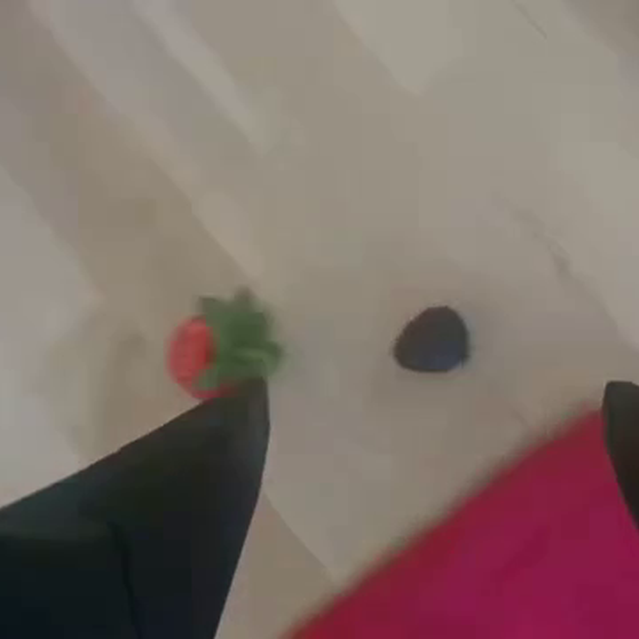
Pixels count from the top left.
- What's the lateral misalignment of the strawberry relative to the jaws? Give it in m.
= 0.067 to the left
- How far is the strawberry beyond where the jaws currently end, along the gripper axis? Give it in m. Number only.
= 0.076
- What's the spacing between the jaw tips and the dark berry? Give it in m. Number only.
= 0.090
